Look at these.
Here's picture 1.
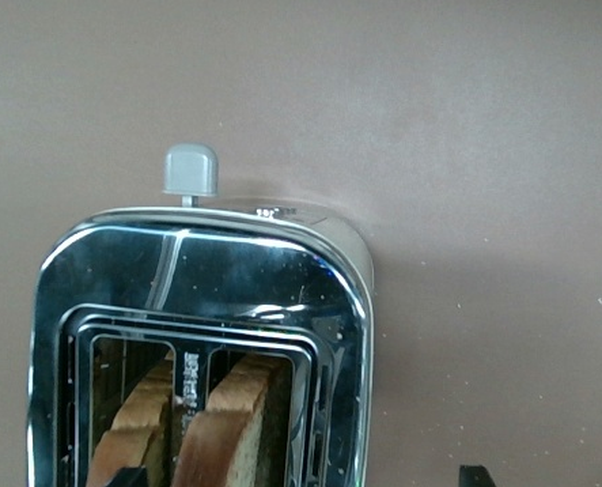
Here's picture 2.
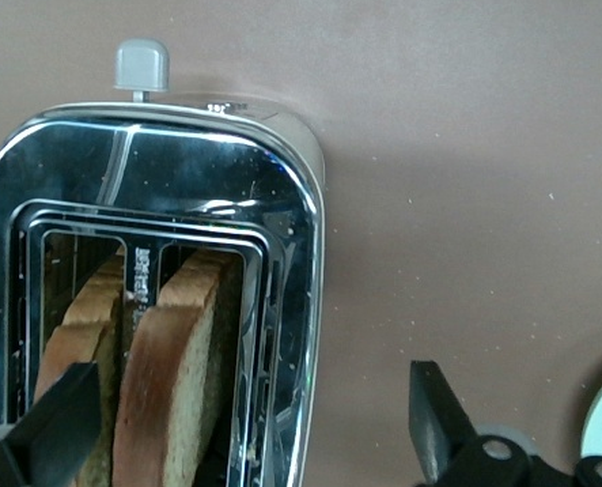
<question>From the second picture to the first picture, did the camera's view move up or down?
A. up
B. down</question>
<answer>A</answer>
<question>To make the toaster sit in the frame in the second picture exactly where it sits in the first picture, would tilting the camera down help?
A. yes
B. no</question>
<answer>B</answer>
